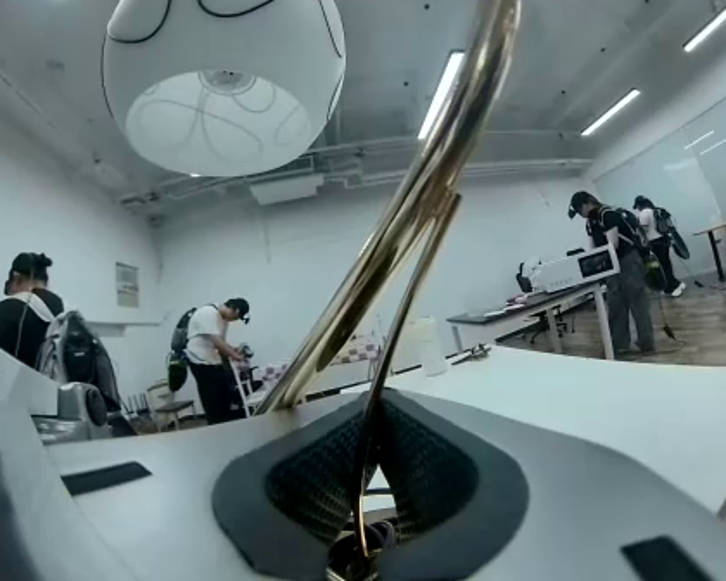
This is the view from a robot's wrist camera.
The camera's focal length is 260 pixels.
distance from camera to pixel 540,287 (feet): 6.1
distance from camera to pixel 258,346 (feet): 11.0
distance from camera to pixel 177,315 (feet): 10.8
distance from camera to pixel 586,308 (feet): 11.5
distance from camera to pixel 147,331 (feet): 9.7
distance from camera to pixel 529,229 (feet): 12.4
